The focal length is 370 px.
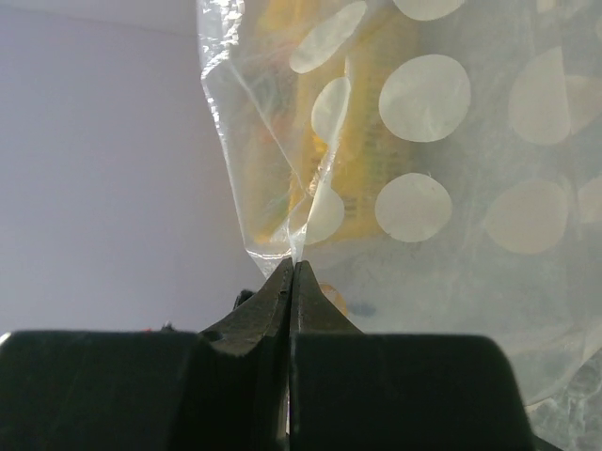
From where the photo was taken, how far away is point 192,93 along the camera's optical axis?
0.80 metres

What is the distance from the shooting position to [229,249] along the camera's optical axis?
0.82 m

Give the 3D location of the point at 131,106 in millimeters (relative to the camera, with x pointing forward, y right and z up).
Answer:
(750, -362, 240)

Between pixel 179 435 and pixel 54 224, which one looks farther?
pixel 54 224

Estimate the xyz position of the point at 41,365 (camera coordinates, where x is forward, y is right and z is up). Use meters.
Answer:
(0.032, -0.024, -0.013)

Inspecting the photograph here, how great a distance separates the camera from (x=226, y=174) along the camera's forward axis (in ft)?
2.70

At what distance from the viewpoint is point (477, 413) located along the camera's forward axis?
30mm

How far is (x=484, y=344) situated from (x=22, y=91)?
0.88m

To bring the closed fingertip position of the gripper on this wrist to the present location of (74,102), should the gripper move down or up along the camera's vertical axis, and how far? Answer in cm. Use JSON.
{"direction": "up", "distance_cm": 25.3}

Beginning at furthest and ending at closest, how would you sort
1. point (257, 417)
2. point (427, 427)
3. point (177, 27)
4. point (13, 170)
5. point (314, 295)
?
point (177, 27) → point (13, 170) → point (314, 295) → point (257, 417) → point (427, 427)

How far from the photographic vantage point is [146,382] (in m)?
0.03

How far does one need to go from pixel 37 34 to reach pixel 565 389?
1002 mm

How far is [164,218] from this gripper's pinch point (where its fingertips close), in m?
0.69

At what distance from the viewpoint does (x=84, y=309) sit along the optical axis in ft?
2.30

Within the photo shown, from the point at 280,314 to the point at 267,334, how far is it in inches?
0.62

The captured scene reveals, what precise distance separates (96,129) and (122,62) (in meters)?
0.15

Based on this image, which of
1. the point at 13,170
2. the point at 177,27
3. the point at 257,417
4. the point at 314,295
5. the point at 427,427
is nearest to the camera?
the point at 427,427

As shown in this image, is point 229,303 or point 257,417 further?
point 229,303

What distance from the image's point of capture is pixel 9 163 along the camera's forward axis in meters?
0.66

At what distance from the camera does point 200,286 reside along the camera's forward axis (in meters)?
0.79

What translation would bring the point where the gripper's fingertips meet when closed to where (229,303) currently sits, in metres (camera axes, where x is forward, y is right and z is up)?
(0.666, -0.169, -0.159)

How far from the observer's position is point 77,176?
705 mm

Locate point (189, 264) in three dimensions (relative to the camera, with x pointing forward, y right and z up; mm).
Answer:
(784, -252, -87)

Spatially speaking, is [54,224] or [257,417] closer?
[257,417]

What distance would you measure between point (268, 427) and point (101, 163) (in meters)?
0.78

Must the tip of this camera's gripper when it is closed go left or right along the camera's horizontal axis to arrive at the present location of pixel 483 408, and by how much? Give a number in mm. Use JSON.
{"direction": "right", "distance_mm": 20}

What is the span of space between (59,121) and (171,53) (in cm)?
26.4
